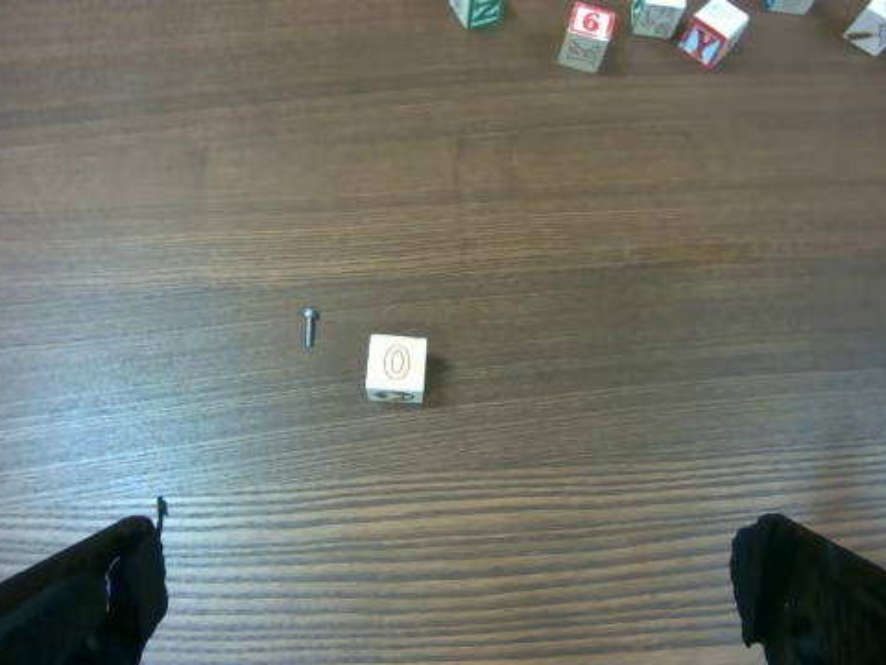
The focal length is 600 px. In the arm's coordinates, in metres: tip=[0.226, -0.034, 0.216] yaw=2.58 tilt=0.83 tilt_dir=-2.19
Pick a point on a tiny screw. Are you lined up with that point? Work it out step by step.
Tiny screw: at (311, 327)
Where the gripper would land if lowered straight down: (428, 559)
Gap right in the image ~ -0.072 m
Gap up in the image ~ 0.126 m
Image right, in the arm's axes = (cos(yaw), sin(yaw)) = (cos(2.58), sin(2.58)) = (-0.846, 0.533)
Image up, in the arm's axes = (-sin(yaw), cos(yaw)) = (-0.533, -0.846)
Move = gap right * image right + gap up * image up = -0.072 * (-0.846, 0.533) + 0.126 * (-0.533, -0.846) = (-0.006, -0.145) m
Goal = tip + move = (0.226, -0.034) + (-0.006, -0.145) = (0.220, -0.179) m
Length of the move = sqrt((-0.006)**2 + (-0.145)**2) = 0.145 m
Lined up (within 0.02 m)? 0.145 >= 0.02, so no
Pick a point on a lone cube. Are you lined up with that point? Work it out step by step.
Lone cube: at (395, 366)
Where the gripper would land if lowered straight down: (428, 559)
Gap right in the image ~ -0.020 m
Gap up in the image ~ 0.095 m
Image right, in the arm's axes = (cos(yaw), sin(yaw)) = (cos(2.58), sin(2.58)) = (-0.846, 0.533)
Image up, in the arm's axes = (-sin(yaw), cos(yaw)) = (-0.533, -0.846)
Move = gap right * image right + gap up * image up = -0.020 * (-0.846, 0.533) + 0.095 * (-0.533, -0.846) = (-0.034, -0.091) m
Goal = tip + move = (0.226, -0.034) + (-0.034, -0.091) = (0.192, -0.125) m
Length of the move = sqrt((-0.034)**2 + (-0.091)**2) = 0.097 m
Lined up (within 0.02 m)? 0.097 >= 0.02, so no
